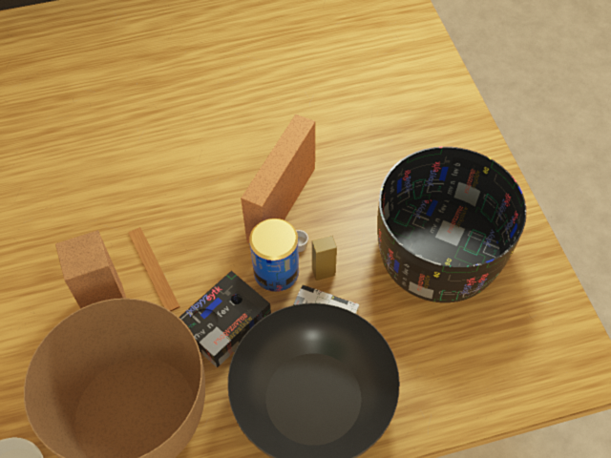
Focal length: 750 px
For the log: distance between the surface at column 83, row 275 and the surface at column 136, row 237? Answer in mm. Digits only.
226
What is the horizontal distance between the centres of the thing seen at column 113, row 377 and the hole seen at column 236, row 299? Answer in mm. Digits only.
220
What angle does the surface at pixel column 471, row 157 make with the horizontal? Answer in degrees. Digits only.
89
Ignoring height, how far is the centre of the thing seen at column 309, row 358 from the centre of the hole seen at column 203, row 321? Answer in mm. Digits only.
196
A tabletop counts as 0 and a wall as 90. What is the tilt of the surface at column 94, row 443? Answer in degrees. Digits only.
0
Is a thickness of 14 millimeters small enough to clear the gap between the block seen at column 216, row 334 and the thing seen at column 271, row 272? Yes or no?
Yes.
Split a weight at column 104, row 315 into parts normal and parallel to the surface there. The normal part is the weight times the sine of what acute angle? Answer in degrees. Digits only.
3
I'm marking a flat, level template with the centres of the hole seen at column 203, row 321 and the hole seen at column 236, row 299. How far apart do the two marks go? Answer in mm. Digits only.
60
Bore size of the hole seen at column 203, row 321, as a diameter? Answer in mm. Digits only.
43
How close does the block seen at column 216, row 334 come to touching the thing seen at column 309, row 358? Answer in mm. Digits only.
25
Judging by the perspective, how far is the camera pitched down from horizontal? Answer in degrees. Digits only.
57
